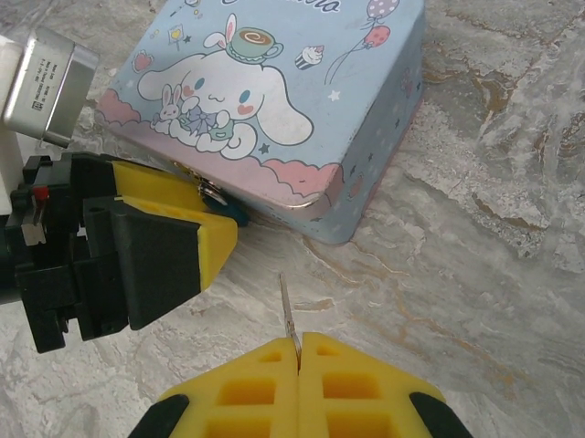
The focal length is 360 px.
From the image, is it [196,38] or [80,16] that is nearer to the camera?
[196,38]

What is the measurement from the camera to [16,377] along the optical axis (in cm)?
27.0

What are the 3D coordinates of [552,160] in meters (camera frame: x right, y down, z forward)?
(0.143, -0.032, 0.196)

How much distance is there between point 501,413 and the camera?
0.166 meters

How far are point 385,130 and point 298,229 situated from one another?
0.255 ft

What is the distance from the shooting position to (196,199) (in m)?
0.216

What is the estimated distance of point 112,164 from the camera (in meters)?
0.192

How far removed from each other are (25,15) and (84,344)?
1.542ft

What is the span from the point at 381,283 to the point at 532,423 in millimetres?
92

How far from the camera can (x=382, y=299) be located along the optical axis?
201 mm

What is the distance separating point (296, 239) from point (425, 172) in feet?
0.296

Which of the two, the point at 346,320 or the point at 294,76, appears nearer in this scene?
the point at 294,76

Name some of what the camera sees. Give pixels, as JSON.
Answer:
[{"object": "thin key", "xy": [286, 307]}, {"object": "padlock", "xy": [231, 211]}]

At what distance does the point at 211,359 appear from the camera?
0.224 metres

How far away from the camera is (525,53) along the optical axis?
222 mm

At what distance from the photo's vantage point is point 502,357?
17.3cm

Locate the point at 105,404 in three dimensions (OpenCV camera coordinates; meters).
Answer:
(-0.127, 0.125, 0.237)

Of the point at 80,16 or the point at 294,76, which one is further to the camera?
the point at 80,16
